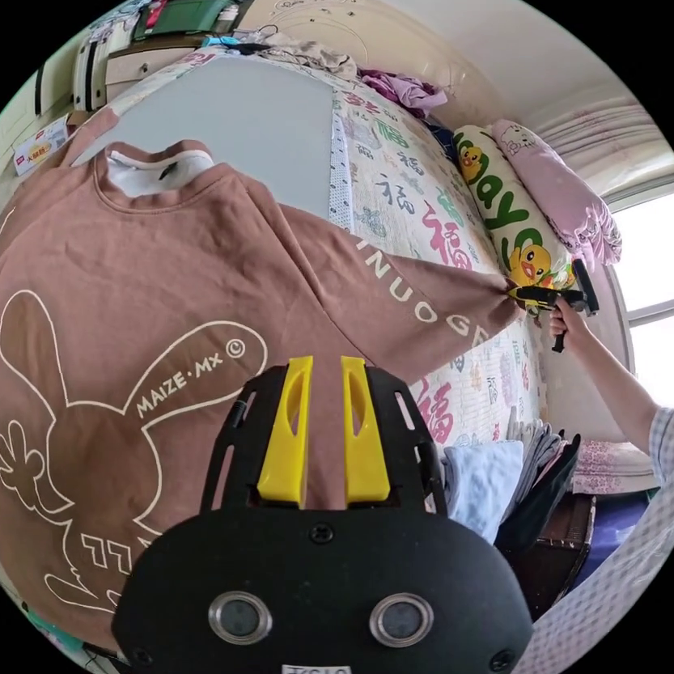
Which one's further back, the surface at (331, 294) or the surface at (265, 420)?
surface at (331, 294)
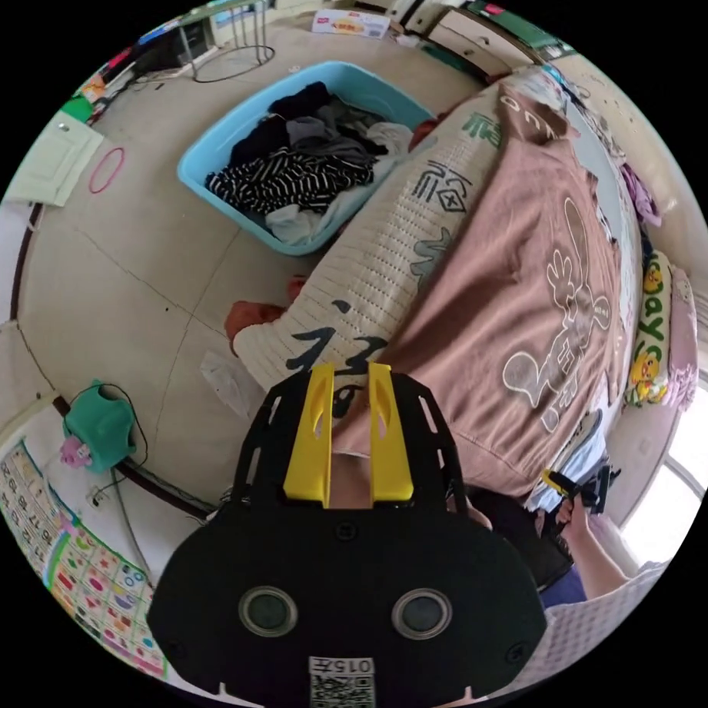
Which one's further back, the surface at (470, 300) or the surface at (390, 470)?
surface at (470, 300)
